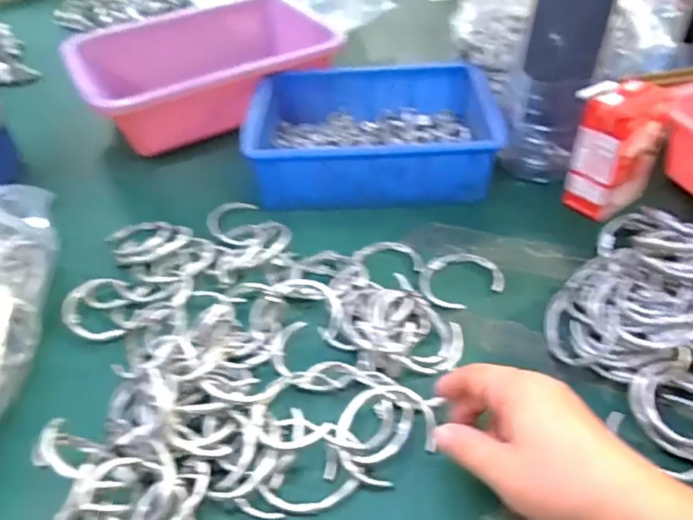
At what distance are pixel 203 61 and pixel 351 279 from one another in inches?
18.83

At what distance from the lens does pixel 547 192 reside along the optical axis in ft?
1.758

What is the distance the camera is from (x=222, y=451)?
0.340m

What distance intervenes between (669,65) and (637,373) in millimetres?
455

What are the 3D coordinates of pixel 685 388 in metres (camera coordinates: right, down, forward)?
(0.221, 0.084, 0.355)

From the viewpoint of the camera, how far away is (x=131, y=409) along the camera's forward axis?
1.238ft

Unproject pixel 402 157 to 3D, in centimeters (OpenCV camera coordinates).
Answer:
(5.3, -9.6, 51.2)

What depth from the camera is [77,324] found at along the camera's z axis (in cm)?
43.5

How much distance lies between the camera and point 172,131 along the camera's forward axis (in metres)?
0.613

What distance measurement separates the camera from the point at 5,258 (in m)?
0.413

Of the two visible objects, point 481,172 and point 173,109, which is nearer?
point 481,172

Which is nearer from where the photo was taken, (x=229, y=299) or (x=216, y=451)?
(x=216, y=451)

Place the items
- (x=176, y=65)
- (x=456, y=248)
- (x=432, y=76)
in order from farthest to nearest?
(x=176, y=65), (x=432, y=76), (x=456, y=248)

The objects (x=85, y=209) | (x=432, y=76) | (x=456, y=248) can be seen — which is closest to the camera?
(x=456, y=248)

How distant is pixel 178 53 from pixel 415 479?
646 mm

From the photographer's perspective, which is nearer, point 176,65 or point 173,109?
point 173,109

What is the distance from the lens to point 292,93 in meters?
0.614

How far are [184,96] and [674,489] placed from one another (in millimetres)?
563

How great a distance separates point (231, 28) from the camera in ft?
2.425

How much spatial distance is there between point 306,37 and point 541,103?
36.0 cm

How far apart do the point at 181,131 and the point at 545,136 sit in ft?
1.297

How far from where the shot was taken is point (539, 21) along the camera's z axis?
520mm

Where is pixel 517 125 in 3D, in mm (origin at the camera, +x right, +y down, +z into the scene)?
(166, -132, 531)
